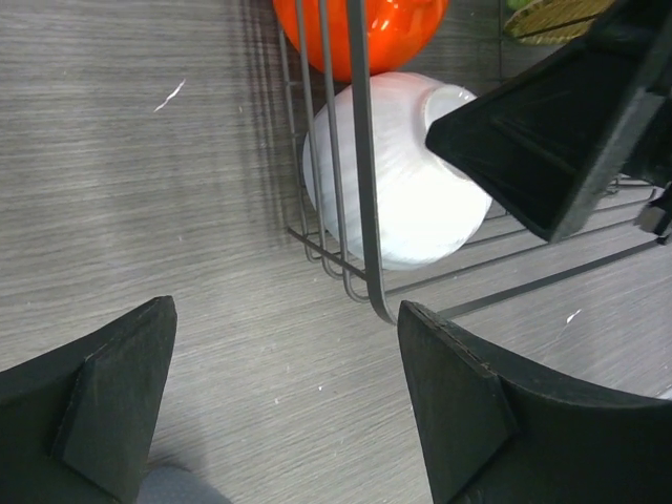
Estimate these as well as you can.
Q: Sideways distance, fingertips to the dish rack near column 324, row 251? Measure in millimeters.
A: 22 mm right
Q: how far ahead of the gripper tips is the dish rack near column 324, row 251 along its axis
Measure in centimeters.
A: 8.7 cm
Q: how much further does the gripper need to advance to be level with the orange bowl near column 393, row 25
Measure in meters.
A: 0.163 m
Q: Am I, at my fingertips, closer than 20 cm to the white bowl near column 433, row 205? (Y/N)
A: Y
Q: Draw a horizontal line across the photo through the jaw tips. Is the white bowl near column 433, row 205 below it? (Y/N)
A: N
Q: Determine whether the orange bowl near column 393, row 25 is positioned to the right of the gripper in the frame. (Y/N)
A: Y
